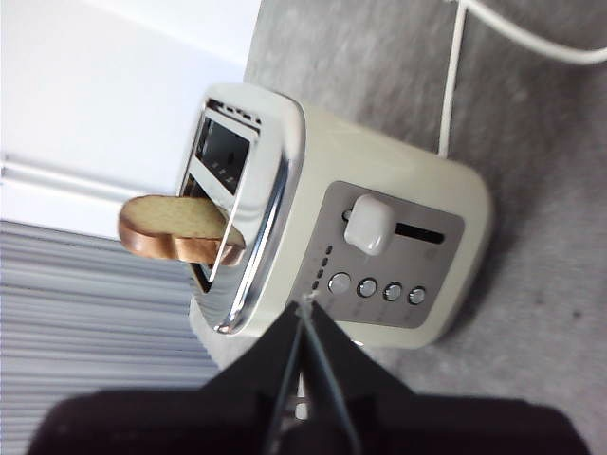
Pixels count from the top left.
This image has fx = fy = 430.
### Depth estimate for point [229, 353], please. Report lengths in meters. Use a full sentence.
The z-distance from the camera to point [229, 353] is 0.698m.

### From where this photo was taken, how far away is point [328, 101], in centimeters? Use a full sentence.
The camera sees point [328, 101] at a depth of 57.9cm.

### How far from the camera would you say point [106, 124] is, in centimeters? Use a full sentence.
Point [106, 124] appears at a camera distance of 127.3cm.

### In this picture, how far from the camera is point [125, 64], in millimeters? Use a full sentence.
From where the picture was taken, point [125, 64] is about 1226mm away.

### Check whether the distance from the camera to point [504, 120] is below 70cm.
yes

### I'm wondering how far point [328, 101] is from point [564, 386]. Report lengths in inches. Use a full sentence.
In the real scene, point [564, 386] and point [328, 101] are separated by 17.2in, point to point.

